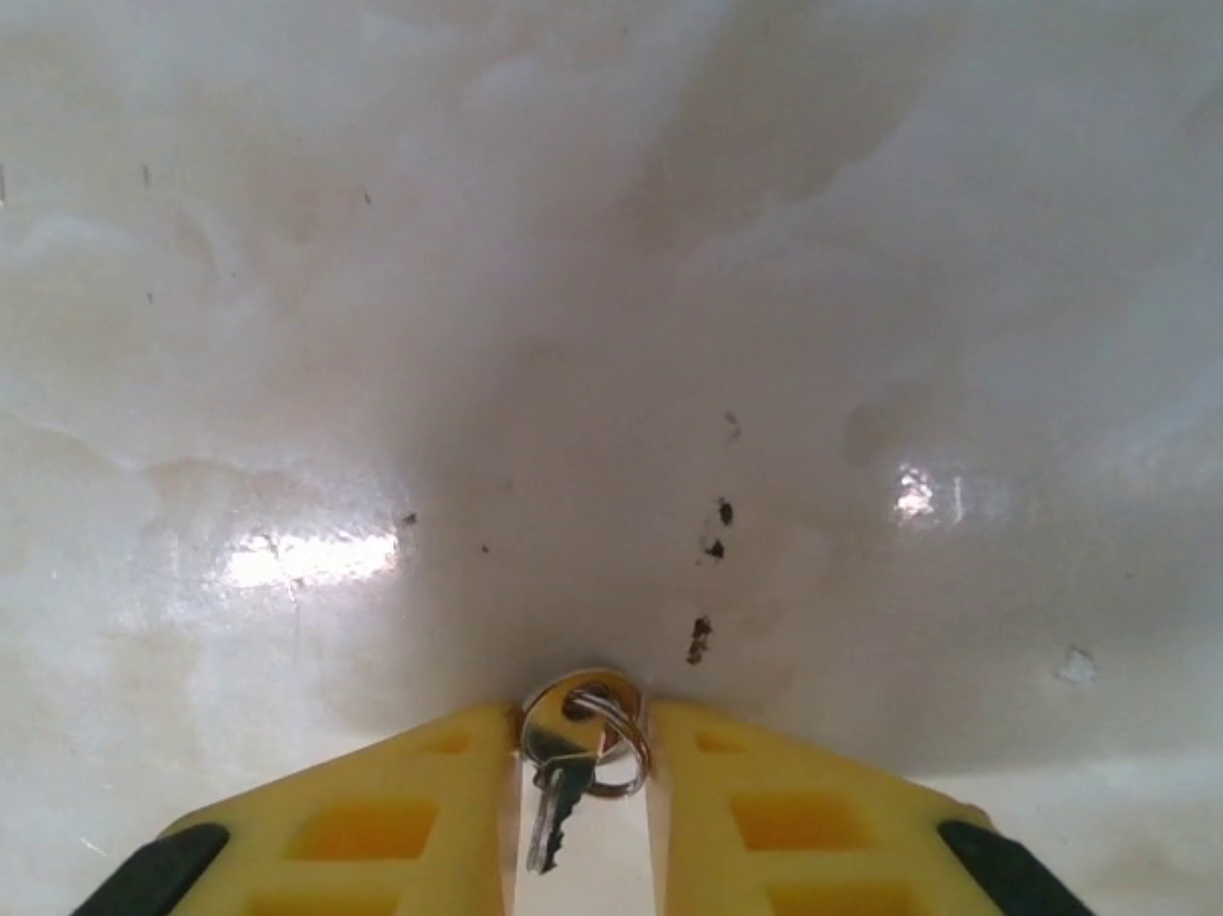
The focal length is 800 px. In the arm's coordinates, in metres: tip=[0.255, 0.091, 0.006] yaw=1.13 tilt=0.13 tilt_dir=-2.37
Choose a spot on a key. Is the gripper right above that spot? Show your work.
Key: pixel (556, 799)
Where the gripper would land: (584, 740)
Offset right in the image: about -0.003 m
Offset up in the image: about -0.006 m
Image right, in the arm's axes = (cos(yaw), sin(yaw)) = (cos(1.13), sin(1.13)) = (0.427, 0.904)
Image up, in the arm's axes = (-sin(yaw), cos(yaw)) = (-0.904, 0.427)
Move = offset right * image right + offset up * image up = -0.003 * (0.427, 0.904) + (-0.006) * (-0.904, 0.427) = (0.004, -0.005) m
New position = tip + move = (0.255, 0.091) + (0.004, -0.005) = (0.259, 0.086) m
Distance to move = sqrt(0.004^2 + (-0.005)^2) = 0.006 m
Lined up (within 0.02 m)? 0.006 < 0.02, so yes
